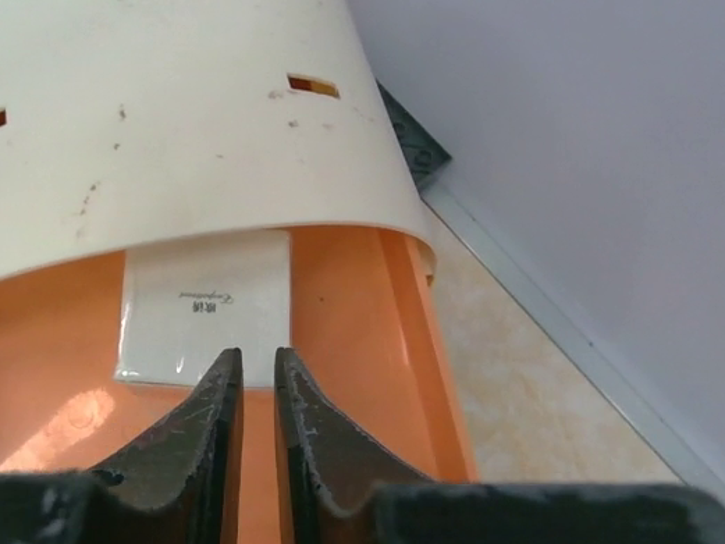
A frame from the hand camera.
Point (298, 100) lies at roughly 8.2 in from the camera.
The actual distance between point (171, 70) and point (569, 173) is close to 12.1 in.
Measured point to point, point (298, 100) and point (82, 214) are 3.3 in apart.
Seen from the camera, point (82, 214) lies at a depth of 6.6 in.
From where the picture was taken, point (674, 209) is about 15.0 in away.
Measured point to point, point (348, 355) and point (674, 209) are 9.4 in apart.
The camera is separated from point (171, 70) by 7.6 in.
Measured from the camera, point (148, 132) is 7.1 in away.
